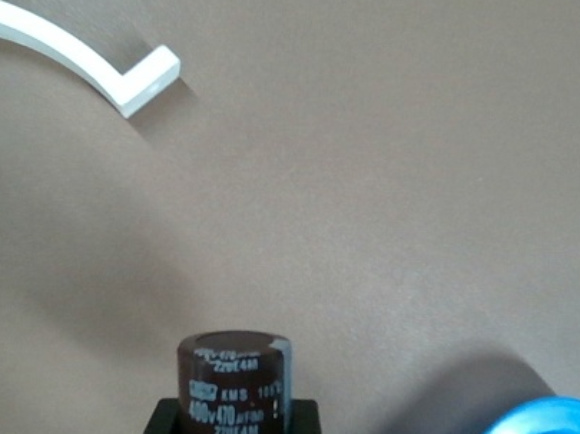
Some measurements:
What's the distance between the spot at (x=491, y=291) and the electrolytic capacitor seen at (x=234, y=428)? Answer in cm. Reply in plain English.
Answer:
The direct distance between the spot at (x=491, y=291) and the electrolytic capacitor seen at (x=234, y=428) works out to 15.2 centimetres.
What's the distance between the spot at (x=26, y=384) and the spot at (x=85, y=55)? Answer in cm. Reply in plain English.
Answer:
The direct distance between the spot at (x=26, y=384) and the spot at (x=85, y=55) works out to 12.4 centimetres.
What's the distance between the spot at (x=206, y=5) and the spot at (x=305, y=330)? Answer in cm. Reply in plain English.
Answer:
The direct distance between the spot at (x=206, y=5) and the spot at (x=305, y=330) works out to 13.1 centimetres.
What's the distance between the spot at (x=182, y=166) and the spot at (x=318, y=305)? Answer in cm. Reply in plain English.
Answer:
The direct distance between the spot at (x=182, y=166) and the spot at (x=318, y=305) works out to 7.7 centimetres.
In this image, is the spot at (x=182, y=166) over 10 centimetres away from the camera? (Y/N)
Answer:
Y
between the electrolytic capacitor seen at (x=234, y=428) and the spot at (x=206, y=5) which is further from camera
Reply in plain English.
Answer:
Between the electrolytic capacitor seen at (x=234, y=428) and the spot at (x=206, y=5), the greater distance from the camera belongs to the spot at (x=206, y=5).
